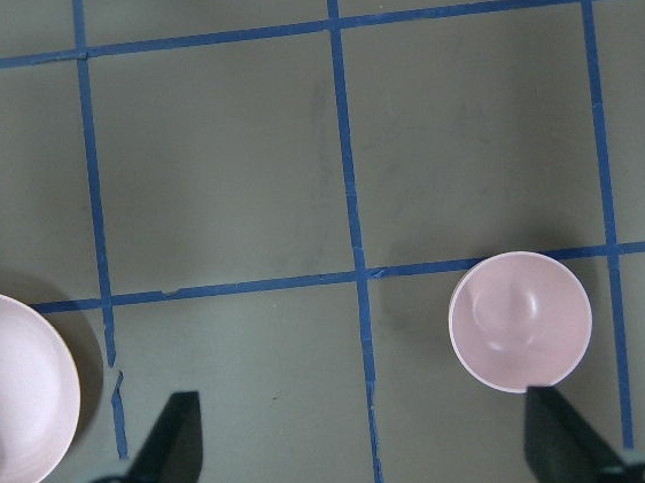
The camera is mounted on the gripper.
Moving forward 600 mm along where it's aimed, does the hand stay short of the pale-pink plate near (x=520, y=308)? Return a boolean.
False
Is the pale-pink plate near (x=520, y=308) on the gripper's right or left side?
Right.
